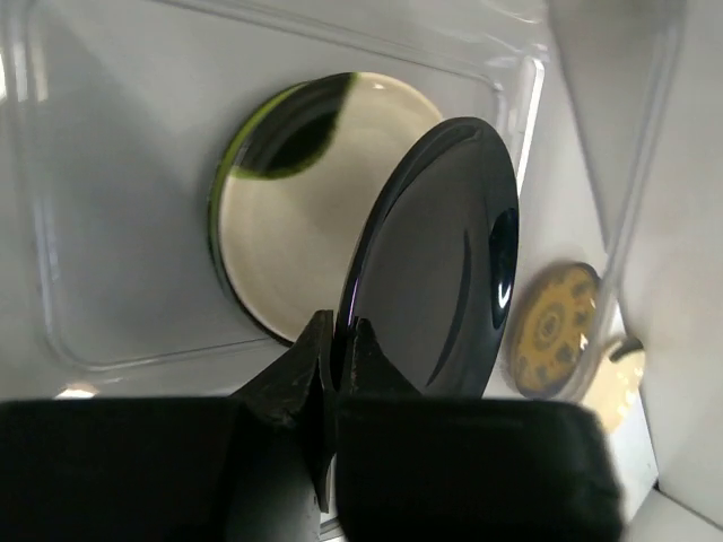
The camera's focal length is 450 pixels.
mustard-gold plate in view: true
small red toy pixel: not in this picture
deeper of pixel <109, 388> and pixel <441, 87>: pixel <441, 87>
